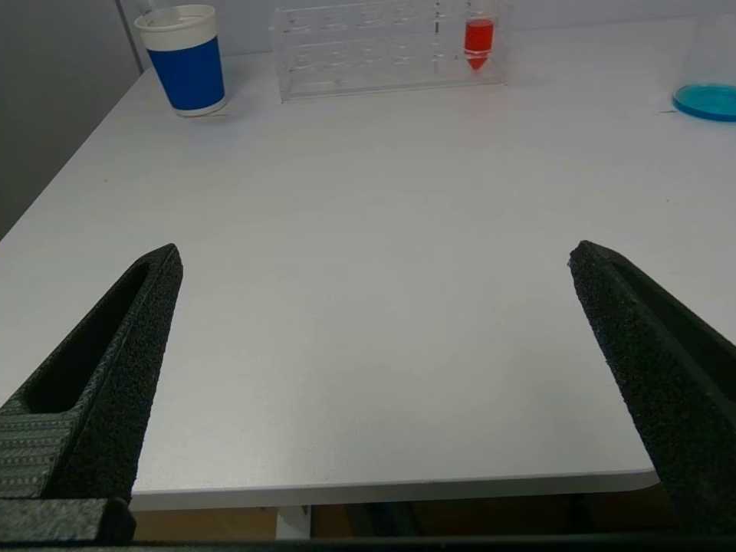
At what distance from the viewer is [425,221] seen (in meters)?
0.353

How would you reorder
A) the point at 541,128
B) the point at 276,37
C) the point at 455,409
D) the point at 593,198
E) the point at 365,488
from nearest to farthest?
1. the point at 365,488
2. the point at 455,409
3. the point at 593,198
4. the point at 541,128
5. the point at 276,37

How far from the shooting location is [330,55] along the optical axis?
0.577 m

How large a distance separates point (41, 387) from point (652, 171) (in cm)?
41.9

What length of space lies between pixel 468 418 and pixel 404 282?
0.098m

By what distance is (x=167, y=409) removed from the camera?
250mm

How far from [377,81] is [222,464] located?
1.435 feet

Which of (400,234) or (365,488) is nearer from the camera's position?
(365,488)

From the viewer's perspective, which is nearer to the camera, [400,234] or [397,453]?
[397,453]

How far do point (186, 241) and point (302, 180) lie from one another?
0.107 m

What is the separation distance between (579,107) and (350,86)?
9.13 inches

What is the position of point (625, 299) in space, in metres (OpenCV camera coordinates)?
(0.052, 0.005, 0.102)

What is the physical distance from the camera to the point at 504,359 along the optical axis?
0.861 feet

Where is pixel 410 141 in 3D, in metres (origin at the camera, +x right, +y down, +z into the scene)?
(0.037, -0.119, 0.441)

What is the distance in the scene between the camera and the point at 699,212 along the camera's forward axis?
13.47 inches

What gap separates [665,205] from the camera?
1.149 feet

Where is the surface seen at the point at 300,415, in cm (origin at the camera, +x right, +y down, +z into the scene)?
(-3.4, 6.9, 24.4)

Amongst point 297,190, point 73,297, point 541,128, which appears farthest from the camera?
point 541,128

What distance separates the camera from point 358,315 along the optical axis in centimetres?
29.0

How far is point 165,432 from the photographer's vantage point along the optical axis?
0.791ft

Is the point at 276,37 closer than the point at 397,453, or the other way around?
the point at 397,453

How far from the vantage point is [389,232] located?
0.346m
